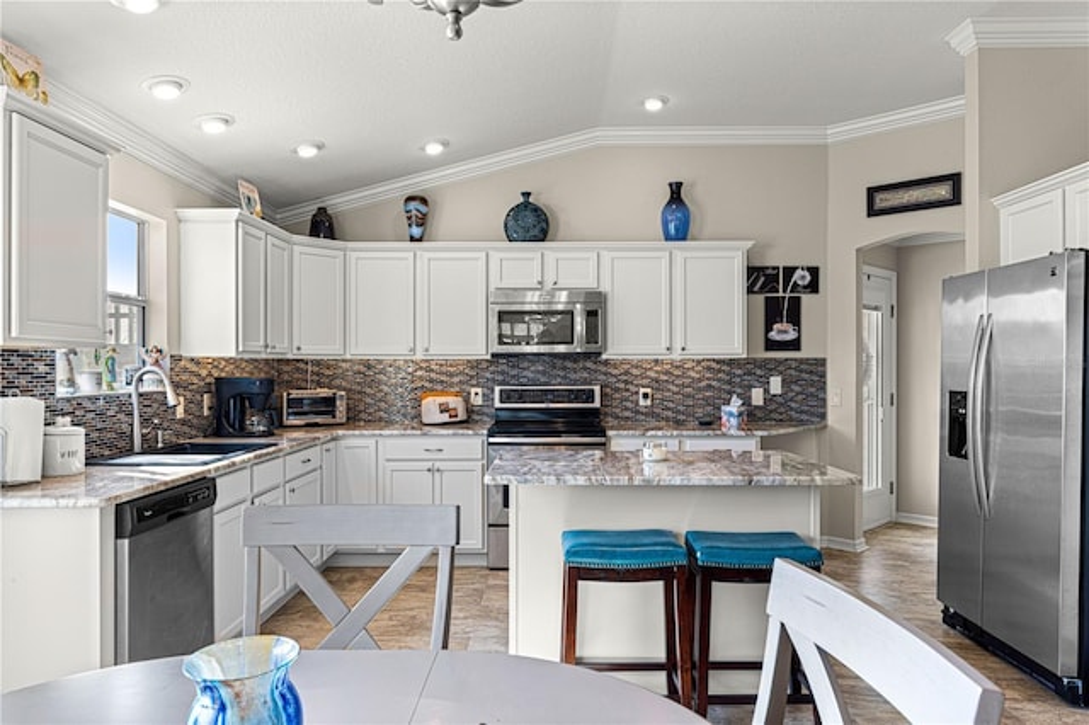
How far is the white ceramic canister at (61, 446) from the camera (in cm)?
281.2
